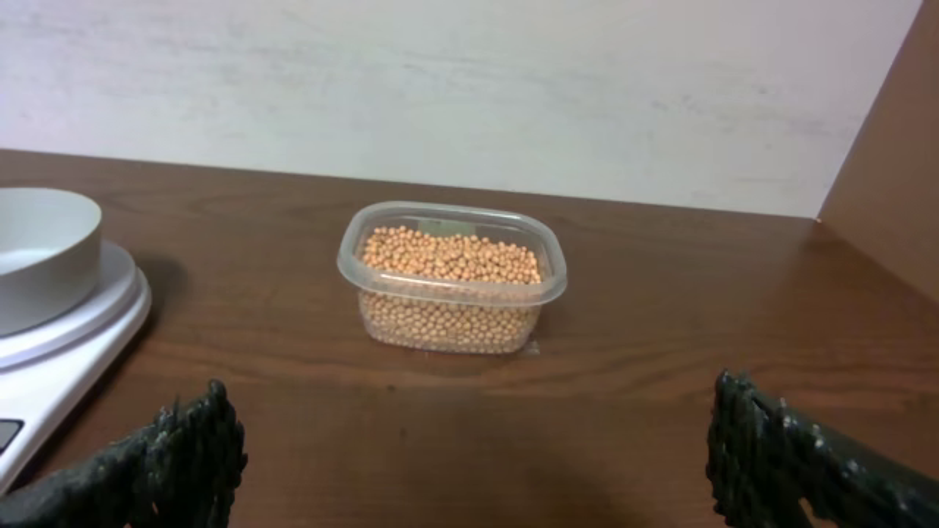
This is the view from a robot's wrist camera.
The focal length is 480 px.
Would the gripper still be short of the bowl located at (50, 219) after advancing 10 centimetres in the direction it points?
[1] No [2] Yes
2
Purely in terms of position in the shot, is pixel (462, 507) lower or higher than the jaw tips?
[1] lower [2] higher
1
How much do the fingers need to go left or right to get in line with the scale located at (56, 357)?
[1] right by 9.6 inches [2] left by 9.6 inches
2
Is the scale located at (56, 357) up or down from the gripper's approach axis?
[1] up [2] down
2
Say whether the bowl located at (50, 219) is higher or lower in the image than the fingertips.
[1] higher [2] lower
1
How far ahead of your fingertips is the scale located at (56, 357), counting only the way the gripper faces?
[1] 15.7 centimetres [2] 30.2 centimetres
1
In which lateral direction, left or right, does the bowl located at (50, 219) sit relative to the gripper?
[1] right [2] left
2
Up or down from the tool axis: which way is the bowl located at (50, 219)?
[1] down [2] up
1
